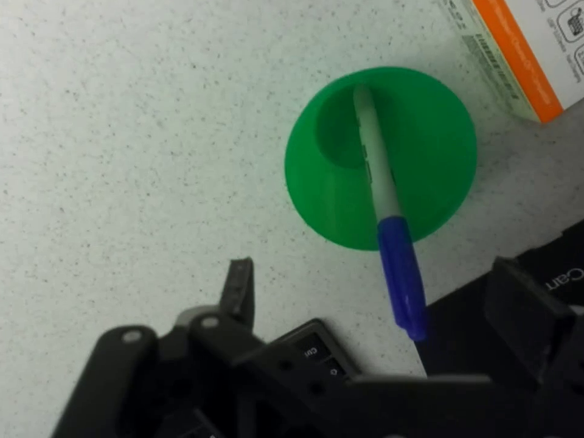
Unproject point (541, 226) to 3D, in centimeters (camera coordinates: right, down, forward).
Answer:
(15.3, 0.5, 27.8)

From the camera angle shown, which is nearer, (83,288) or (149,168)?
(149,168)

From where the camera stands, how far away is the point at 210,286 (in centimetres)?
29.6

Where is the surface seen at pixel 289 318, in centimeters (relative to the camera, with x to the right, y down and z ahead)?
(-0.2, 6.8, 30.6)

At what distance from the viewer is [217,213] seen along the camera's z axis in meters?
0.28

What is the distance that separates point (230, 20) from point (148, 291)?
0.18m

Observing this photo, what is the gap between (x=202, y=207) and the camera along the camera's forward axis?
274mm

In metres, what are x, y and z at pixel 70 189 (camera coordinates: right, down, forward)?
(-0.135, -0.018, 0.269)

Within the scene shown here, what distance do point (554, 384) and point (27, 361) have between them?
0.35m

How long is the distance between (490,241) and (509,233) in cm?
1.2

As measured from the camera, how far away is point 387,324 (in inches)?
12.11

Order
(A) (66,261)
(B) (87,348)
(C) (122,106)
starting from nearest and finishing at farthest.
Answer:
(C) (122,106) < (A) (66,261) < (B) (87,348)

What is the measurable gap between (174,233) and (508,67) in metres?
0.20

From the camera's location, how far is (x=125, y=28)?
234mm

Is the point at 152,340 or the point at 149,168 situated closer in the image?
the point at 152,340

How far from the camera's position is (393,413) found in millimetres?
79

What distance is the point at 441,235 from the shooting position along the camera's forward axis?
28.0 cm

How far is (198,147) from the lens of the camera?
0.26 meters

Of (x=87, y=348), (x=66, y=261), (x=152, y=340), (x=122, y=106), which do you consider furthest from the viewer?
(x=87, y=348)

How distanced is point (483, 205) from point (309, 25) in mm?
147

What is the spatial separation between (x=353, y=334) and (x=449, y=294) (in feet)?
0.23

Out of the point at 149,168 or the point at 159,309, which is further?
the point at 159,309

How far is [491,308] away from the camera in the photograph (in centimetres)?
16.0
